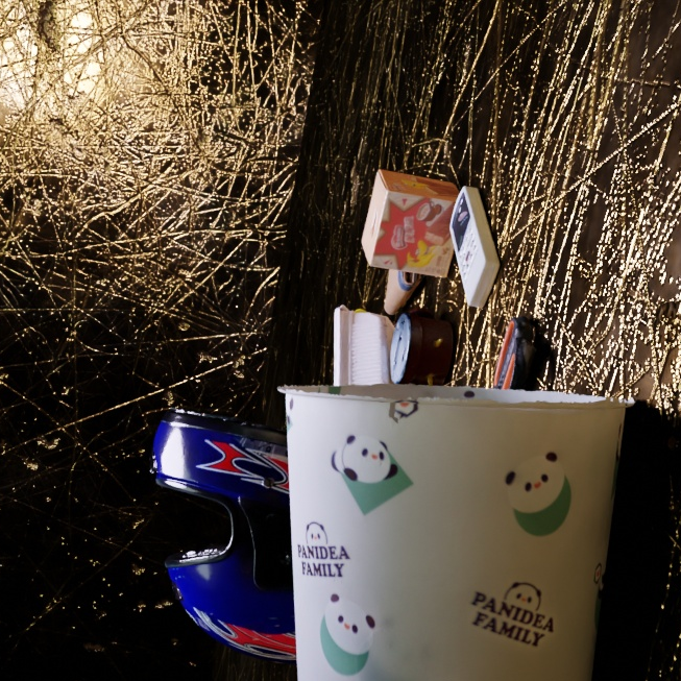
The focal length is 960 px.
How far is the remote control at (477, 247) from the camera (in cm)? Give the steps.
Opposite edges: (460, 190), (486, 301)
Actual size across the line of sight: about 11.9 cm
Apparent size = sqrt((486 - 460)^2 + (301 - 190)^2) = 114 px
Distance from the camera = focal length * actual size / apparent size = 960 * 11.9 / 114 = 100.2 cm
